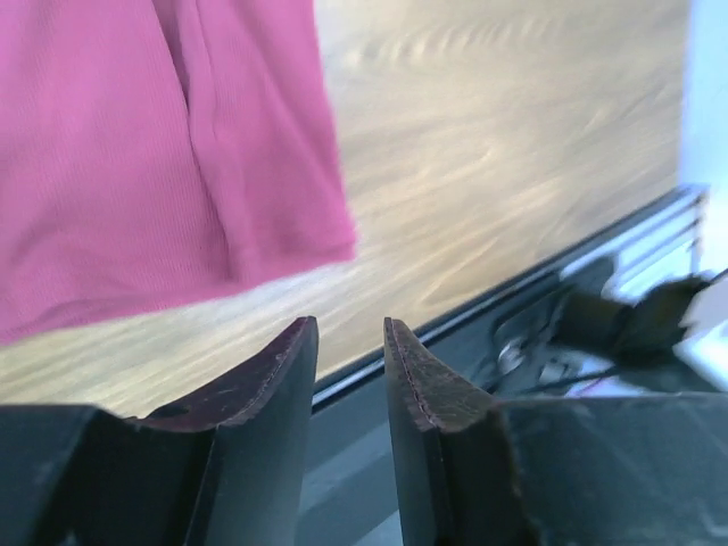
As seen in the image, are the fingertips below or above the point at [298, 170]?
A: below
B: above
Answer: A
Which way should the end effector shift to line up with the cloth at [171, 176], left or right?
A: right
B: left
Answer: B
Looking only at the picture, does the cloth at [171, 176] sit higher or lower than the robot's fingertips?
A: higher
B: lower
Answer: A
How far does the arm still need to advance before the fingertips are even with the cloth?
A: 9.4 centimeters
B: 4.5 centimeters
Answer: A
